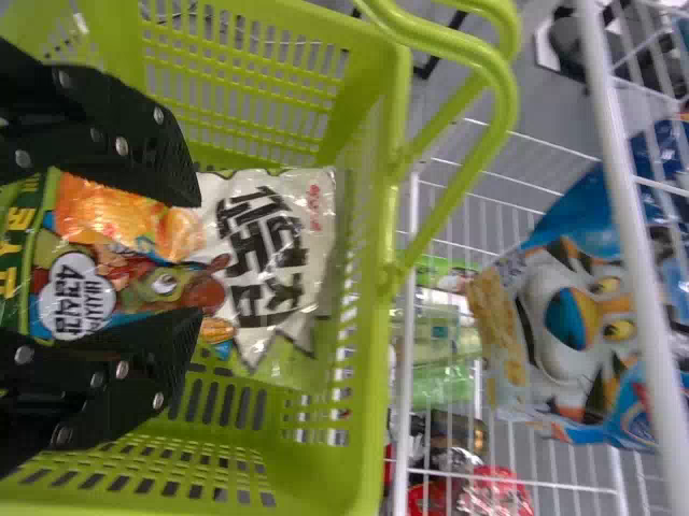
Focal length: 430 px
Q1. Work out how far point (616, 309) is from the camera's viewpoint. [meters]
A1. That's 0.339 m.

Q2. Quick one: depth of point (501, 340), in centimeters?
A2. It's roughly 42.6 cm from the lens.

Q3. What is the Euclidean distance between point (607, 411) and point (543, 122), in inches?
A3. I'd say 63.8 in.

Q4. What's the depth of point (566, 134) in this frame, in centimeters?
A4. I'd estimate 171.0 cm.

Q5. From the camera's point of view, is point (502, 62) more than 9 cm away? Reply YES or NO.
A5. YES

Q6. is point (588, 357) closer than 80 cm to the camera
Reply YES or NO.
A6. YES

